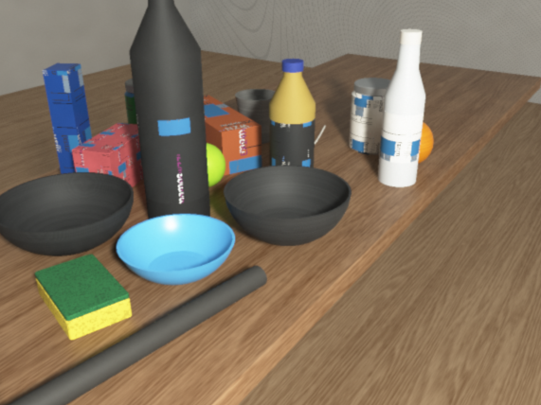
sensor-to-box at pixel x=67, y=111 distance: 873 millimeters.
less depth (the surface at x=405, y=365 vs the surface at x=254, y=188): The surface at x=254, y=188.
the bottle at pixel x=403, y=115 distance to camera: 863 millimeters.
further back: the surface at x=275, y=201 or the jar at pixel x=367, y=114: The jar at pixel x=367, y=114.
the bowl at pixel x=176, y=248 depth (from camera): 734 millimeters.
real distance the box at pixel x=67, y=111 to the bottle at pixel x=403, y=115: 498 millimeters.
